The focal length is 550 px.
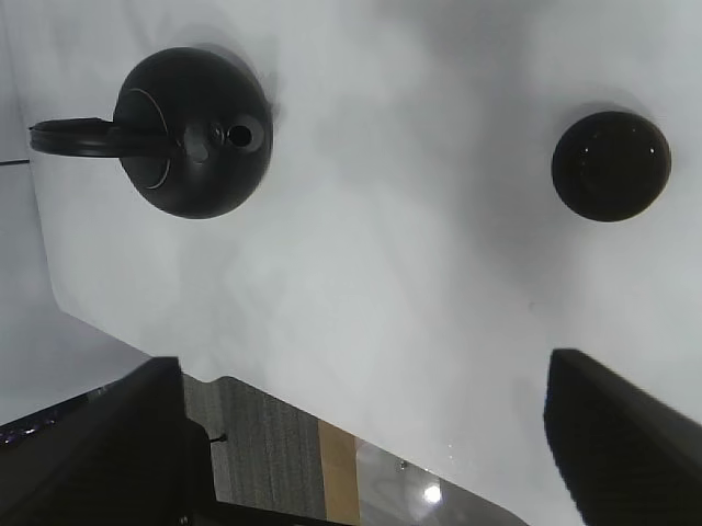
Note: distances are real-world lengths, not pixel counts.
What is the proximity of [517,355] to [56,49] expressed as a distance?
1.952 feet

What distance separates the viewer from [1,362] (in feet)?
2.376

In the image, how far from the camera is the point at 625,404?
9.1 centimetres

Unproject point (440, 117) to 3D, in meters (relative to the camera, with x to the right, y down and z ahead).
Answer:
(0.056, -0.079, 0.343)

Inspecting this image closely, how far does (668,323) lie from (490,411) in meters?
0.121

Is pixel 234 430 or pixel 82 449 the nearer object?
pixel 82 449

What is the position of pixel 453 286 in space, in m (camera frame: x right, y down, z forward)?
(0.066, 0.027, 0.355)

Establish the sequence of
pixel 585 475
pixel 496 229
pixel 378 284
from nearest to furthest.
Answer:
pixel 585 475, pixel 496 229, pixel 378 284

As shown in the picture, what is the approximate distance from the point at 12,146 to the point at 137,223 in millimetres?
258

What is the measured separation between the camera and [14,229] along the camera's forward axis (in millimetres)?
715

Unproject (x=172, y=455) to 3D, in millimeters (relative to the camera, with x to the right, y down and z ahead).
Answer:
(-37, 43, 114)

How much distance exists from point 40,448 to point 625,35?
29.4 cm

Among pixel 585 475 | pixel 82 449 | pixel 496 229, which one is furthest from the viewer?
pixel 496 229

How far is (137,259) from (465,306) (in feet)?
1.261

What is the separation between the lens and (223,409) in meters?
1.814

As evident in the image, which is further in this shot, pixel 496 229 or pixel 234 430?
pixel 234 430

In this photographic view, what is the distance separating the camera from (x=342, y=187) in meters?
0.399

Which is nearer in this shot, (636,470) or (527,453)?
(636,470)

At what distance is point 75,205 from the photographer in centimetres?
65.6

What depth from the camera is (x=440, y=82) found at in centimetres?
33.9

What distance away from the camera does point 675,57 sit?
261 mm

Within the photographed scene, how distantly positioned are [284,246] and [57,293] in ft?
1.498

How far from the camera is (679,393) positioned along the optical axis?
282 mm
